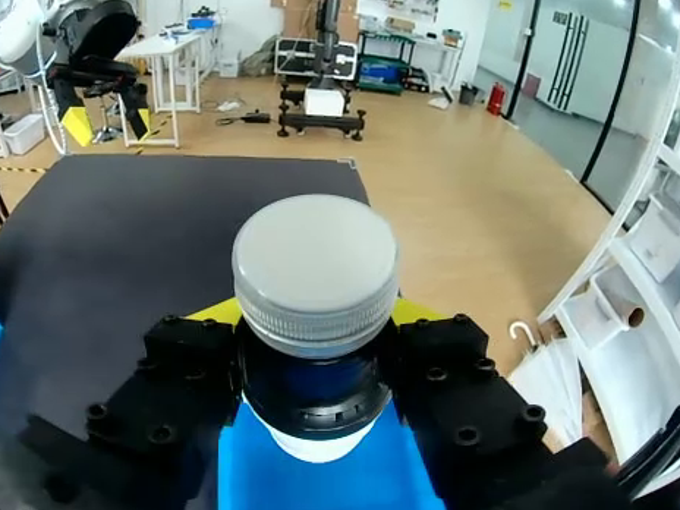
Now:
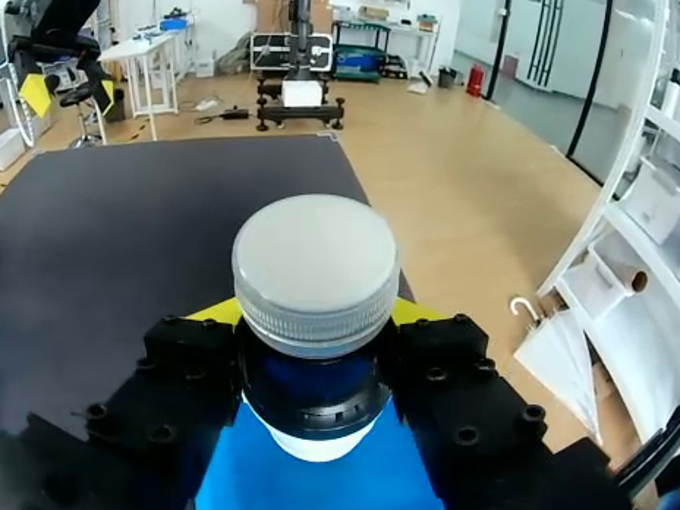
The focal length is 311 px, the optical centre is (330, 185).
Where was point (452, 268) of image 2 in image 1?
[457, 288]
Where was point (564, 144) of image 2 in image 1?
[579, 169]
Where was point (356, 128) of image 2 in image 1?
[375, 140]
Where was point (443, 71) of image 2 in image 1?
[465, 87]
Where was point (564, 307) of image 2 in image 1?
[562, 335]
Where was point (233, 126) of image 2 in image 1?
[254, 130]
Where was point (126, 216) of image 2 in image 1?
[153, 229]
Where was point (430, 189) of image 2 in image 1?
[442, 207]
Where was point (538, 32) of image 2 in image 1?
[561, 55]
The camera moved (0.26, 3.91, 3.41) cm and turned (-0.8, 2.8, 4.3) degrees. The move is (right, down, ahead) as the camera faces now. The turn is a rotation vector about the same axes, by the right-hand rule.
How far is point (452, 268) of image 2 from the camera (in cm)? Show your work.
Match in image 1: (457, 288)
Lens distortion: too large to triangulate
Estimated depth ≈ 134.8 cm
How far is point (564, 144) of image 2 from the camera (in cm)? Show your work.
Match in image 1: (579, 169)
Lens distortion: too large to triangulate
Estimated depth ≈ 256.7 cm
